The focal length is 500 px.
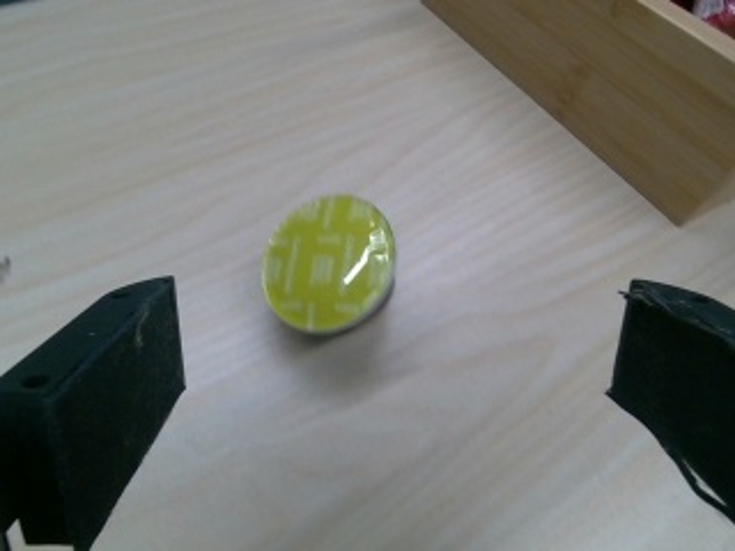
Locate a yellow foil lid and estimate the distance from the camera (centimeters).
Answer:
(327, 267), 17.7 centimeters

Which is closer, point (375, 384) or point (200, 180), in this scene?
point (375, 384)

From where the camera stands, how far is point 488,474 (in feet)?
0.580

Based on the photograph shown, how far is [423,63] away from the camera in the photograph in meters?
0.311

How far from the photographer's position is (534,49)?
282mm

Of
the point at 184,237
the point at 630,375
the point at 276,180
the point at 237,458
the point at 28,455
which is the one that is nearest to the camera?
the point at 28,455

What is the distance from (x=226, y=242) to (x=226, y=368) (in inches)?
2.43

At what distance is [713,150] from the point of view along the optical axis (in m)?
0.220

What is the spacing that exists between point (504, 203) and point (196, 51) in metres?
0.208

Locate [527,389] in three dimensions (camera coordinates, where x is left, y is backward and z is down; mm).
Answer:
(-62, -195, 44)

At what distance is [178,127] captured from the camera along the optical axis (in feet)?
0.869

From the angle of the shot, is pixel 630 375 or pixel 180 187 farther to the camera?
pixel 180 187

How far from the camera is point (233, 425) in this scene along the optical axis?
0.180 meters

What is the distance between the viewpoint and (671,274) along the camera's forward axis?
0.757 ft

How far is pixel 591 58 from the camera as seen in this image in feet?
0.832

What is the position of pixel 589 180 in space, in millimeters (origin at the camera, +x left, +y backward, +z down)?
(-115, -262, -50)

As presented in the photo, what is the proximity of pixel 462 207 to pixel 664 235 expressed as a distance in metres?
0.098
